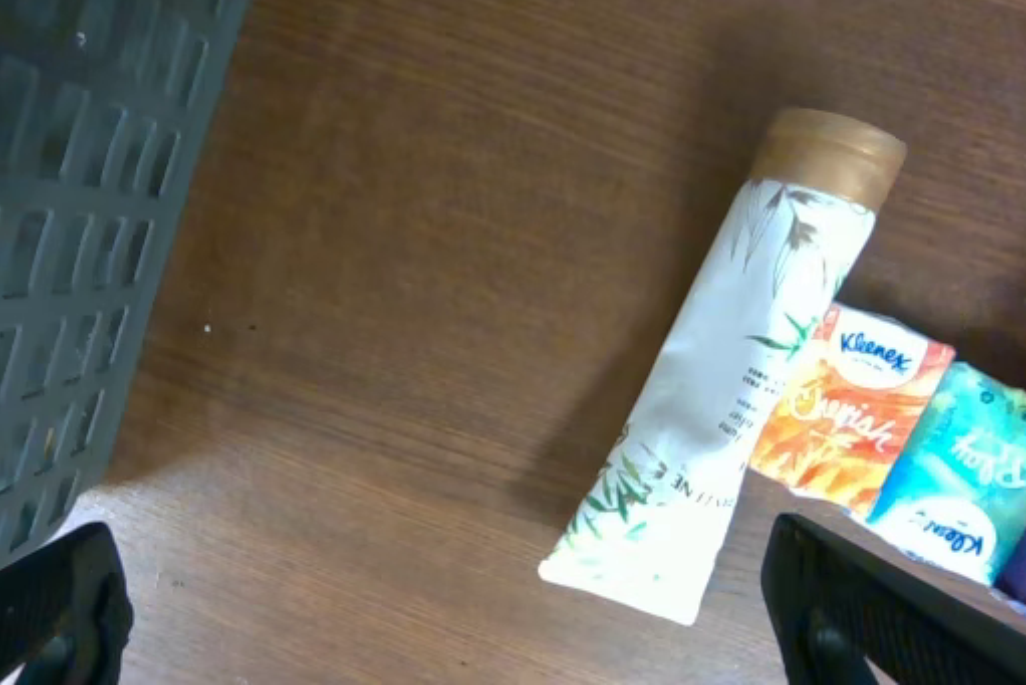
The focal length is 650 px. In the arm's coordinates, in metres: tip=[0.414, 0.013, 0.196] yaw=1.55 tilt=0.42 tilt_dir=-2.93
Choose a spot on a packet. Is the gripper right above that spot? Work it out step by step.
Packet: pixel (872, 370)
Spot straight below the gripper: (493, 379)
Error right in the image: about 0.150 m
Error up in the image: about 0.009 m
Image right, in the arm's axes = (cos(yaw), sin(yaw)) = (cos(1.55), sin(1.55)) = (0.021, 1.000)
Image up, in the arm's axes = (-sin(yaw), cos(yaw)) = (-1.000, 0.021)
Move = error right * image right + error up * image up = 0.150 * (0.021, 1.000) + 0.009 * (-1.000, 0.021) = (-0.006, 0.150) m
New position = tip + move = (0.414, 0.013) + (-0.006, 0.150) = (0.408, 0.163) m
Distance to move = sqrt((-0.006)^2 + 0.150^2) = 0.150 m
Lined up (within 0.02 m)? 0.150 >= 0.02, so no
